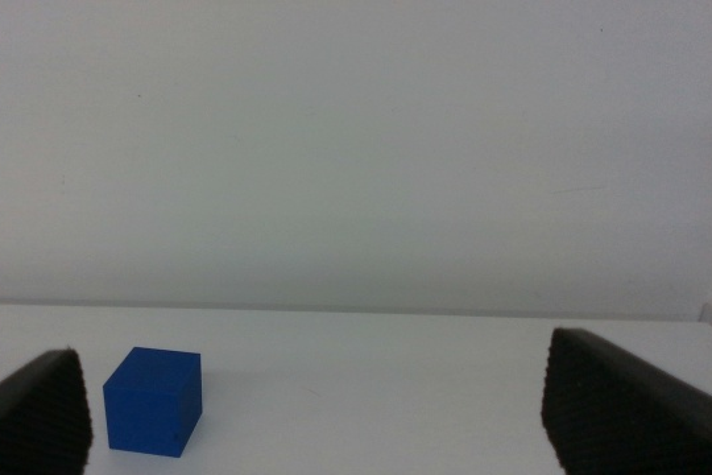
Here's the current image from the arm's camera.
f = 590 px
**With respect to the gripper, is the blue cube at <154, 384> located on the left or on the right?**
Left.

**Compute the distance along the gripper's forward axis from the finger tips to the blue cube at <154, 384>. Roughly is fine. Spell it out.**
Twenty-five centimetres.

